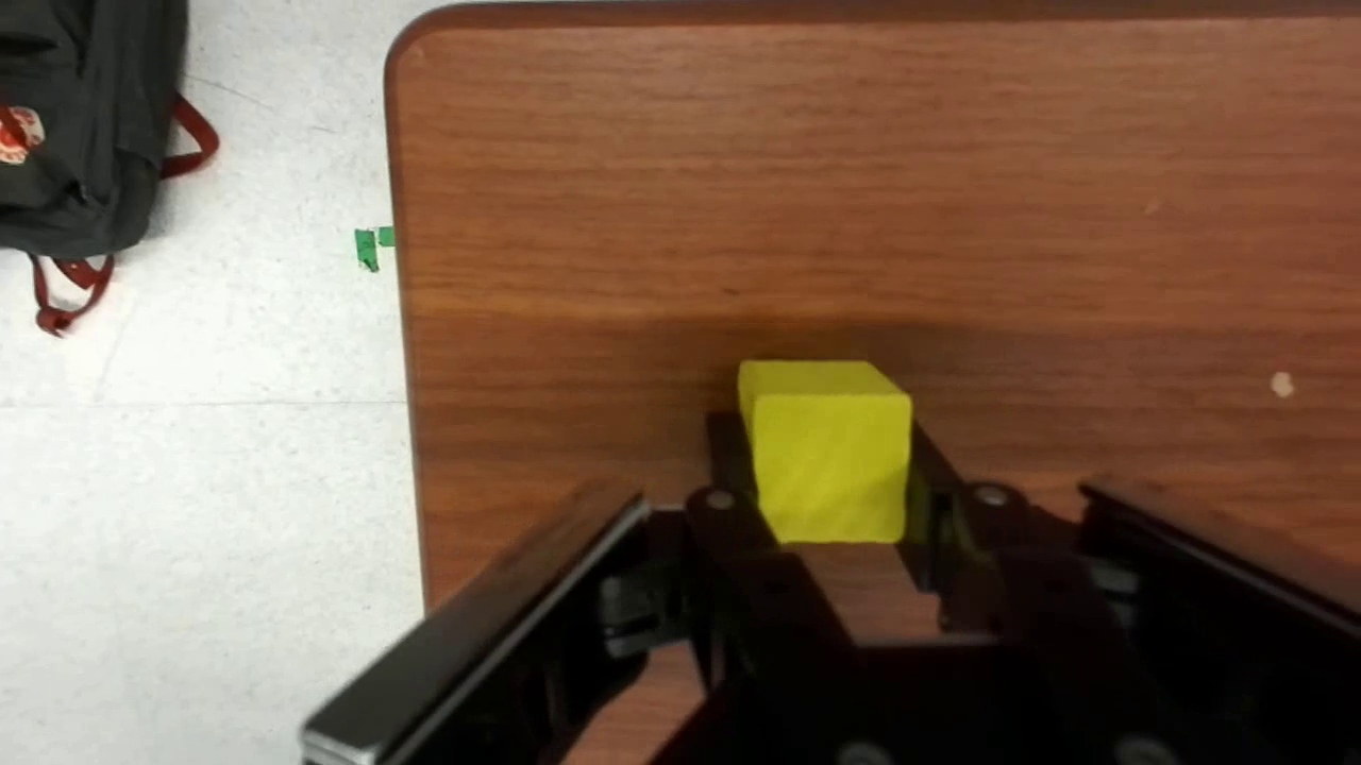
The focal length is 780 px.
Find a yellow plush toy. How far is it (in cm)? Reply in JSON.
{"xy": [832, 466], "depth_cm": 14.3}
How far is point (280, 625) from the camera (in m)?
1.073
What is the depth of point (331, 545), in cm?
103.7
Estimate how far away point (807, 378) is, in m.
0.151
